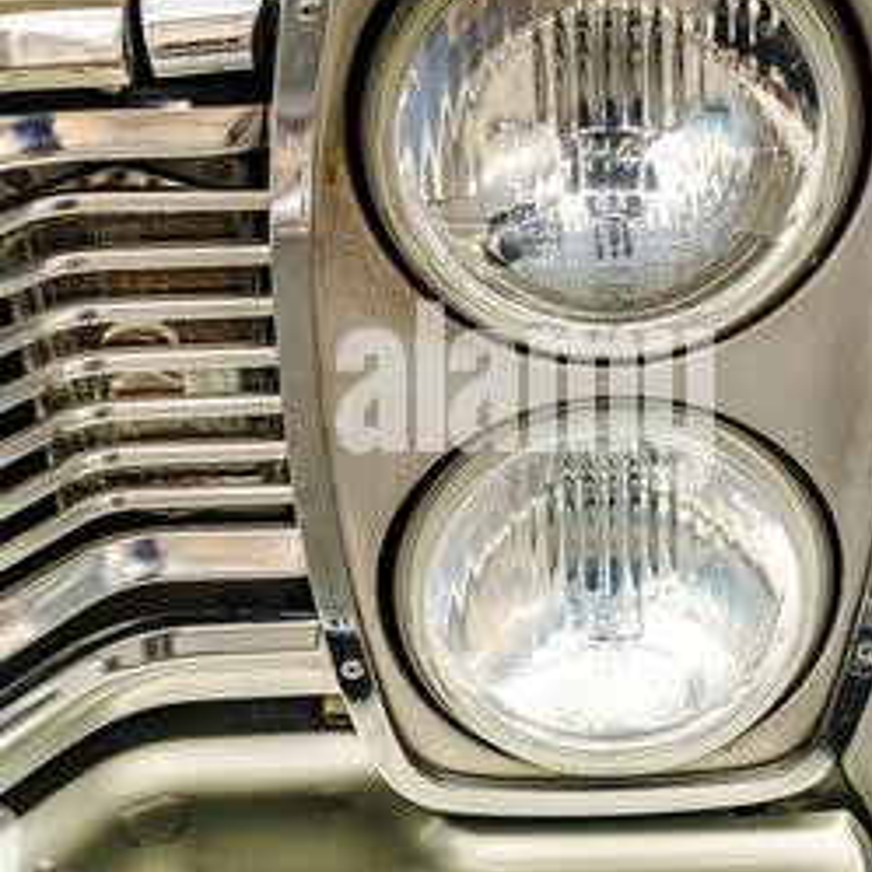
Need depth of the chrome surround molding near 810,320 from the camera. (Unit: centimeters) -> The chrome surround molding near 810,320 sits about 111.0 cm away.
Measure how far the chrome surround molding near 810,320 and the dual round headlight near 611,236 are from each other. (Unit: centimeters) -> About 8.0 cm apart.
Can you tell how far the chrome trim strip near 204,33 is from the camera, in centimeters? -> 105.3 cm.
